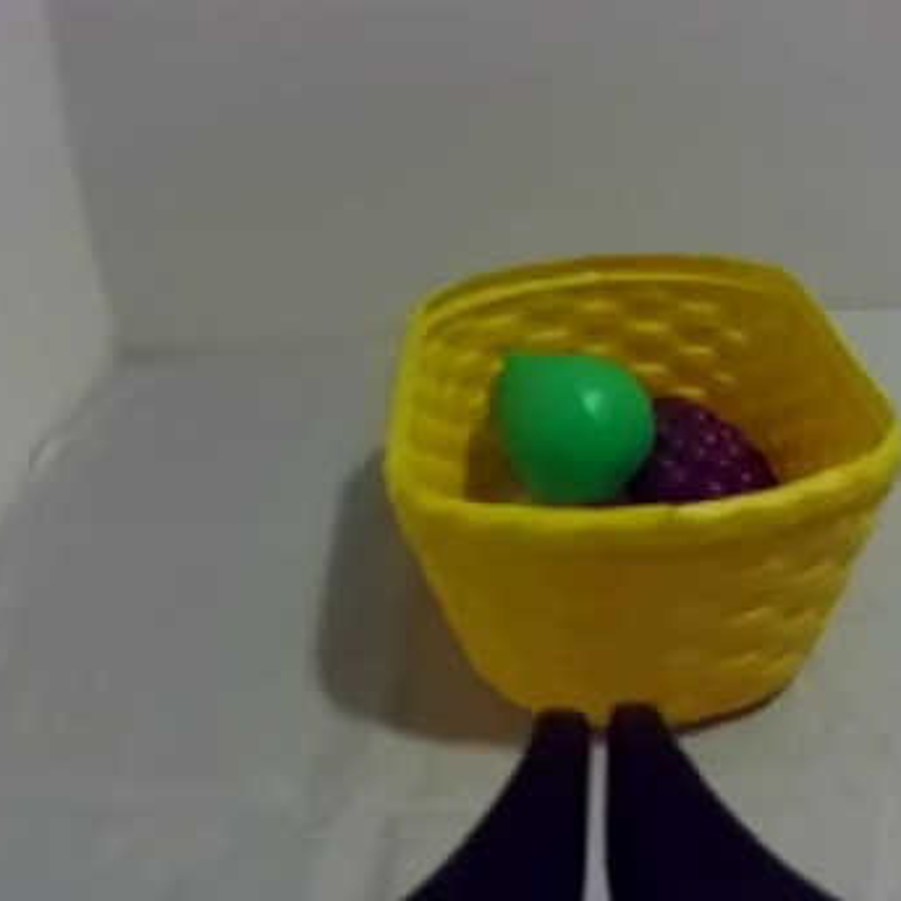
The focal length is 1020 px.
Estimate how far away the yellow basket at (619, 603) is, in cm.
34.2
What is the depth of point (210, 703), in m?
0.412
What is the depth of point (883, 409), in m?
0.355
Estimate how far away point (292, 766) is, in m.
0.379
